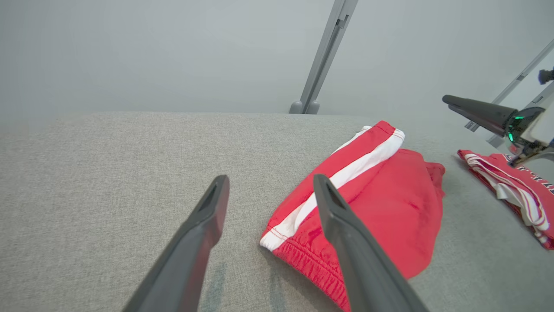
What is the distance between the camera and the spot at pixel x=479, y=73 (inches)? roughly 33.1 inches
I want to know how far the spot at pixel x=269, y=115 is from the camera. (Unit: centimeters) roughly 40.0 centimeters
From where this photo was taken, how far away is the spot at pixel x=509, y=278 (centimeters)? roughly 24.4 centimeters
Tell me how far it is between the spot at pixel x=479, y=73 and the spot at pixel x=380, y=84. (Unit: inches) roughly 18.4 inches
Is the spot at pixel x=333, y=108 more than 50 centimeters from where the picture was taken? yes
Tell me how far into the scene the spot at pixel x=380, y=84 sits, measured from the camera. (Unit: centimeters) roughly 77.7 centimeters
